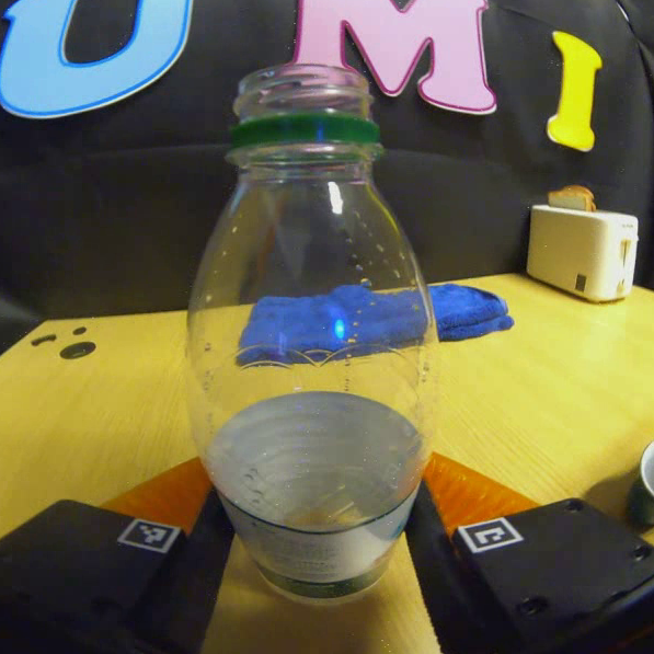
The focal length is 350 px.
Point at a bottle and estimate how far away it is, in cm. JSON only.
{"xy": [312, 324], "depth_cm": 7.2}
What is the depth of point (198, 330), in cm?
8.2
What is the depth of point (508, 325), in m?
0.41
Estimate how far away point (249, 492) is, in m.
0.08
